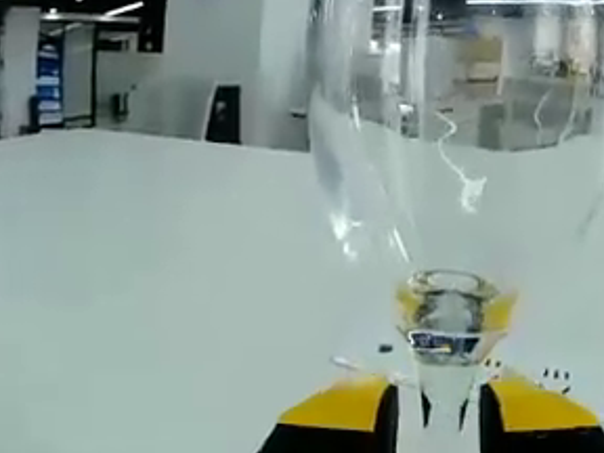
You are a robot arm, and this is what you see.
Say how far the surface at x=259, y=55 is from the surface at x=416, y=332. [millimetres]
2614 mm
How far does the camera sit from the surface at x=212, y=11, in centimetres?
255.6 cm
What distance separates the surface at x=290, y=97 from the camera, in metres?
2.772 m
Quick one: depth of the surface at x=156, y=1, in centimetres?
300.0 cm
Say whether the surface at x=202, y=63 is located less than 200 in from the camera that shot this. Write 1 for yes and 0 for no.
1
